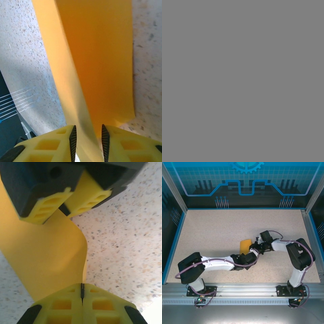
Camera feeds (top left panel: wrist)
Question: Homework: in the wrist camera image, how far above or below the gripper axis is the sheet at column 97, row 60? No need to be exact.
Answer: up 2 inches

Question: Estimate depth: the sheet at column 97, row 60. No need to be exact.
Answer: 3 inches

